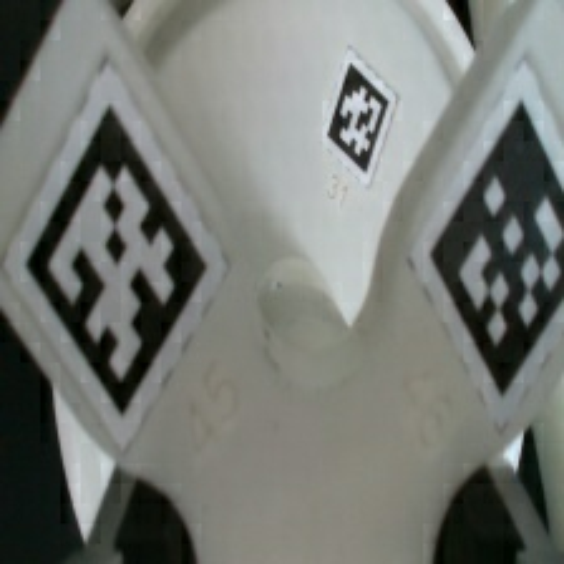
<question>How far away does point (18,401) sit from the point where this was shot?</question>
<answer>187 mm or so.</answer>
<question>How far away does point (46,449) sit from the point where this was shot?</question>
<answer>188 mm or so.</answer>
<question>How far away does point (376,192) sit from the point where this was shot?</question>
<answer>183 mm or so.</answer>
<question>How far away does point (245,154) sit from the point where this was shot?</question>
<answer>181 mm or so.</answer>
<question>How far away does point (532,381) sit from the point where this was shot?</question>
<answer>67 mm or so.</answer>
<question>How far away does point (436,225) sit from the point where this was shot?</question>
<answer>62 mm or so.</answer>
